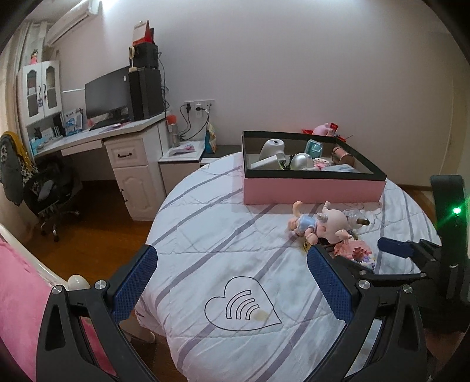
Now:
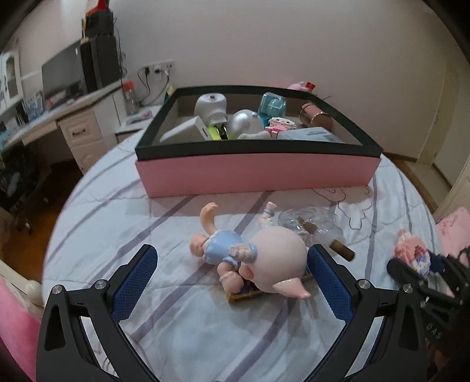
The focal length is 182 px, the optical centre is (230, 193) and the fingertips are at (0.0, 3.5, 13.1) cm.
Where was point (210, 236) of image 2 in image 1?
[299, 217]
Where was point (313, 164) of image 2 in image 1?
[344, 186]
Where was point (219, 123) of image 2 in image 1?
[281, 161]
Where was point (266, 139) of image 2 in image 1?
[320, 171]
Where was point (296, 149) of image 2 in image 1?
[336, 176]
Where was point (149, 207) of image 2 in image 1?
[248, 208]
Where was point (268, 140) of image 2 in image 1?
[320, 171]
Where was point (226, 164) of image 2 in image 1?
[298, 184]
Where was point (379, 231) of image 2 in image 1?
[386, 226]
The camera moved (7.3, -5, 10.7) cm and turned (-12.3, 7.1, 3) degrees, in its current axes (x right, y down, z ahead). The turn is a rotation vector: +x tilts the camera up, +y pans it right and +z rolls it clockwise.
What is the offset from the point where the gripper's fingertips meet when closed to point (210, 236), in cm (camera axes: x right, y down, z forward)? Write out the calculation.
Match in image 1: (299, 217)
Lens distortion: too large to triangulate
Depth ≈ 11.8 cm
Right of the camera ≈ -1.4 cm
Down from the camera ≈ 2.9 cm
From the fingertips = (right, down, depth) − fingertips = (-1.4, 2.9, 11.8) − (0.0, 3.5, 13.1) = (-1.4, -0.6, -1.3) cm
Is that point where the fingertips would close? yes
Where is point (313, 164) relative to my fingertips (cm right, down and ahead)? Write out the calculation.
Match in image 1: (344, 186)
Lens distortion: noticeable, but triangulation still works here
Without the rotation = (344, 186) rotated by (12.3, -7.1, -3) degrees = (316, 142)
Parallax in y = 142 − 164 = -22 px
Pixels from centre = 142 − 193 = -51 px
Depth = (focal length × move down − pixels from centre × move ahead) / parallax = (182 × (-5) − (-51) × 10.7) / (-22) = (-910 − (-545.7)) / (-22) = -364.3 / (-22) = 16.6 cm
Right of the camera ≈ 8.2 cm
Down from the camera ≈ -2.8 cm
From the fingertips = (right, down, depth) − fingertips = (8.2, -2.8, 16.6) − (0.0, 3.5, 13.1) = (8.2, -6.3, 3.5) cm
Is that point where the fingertips would close? no
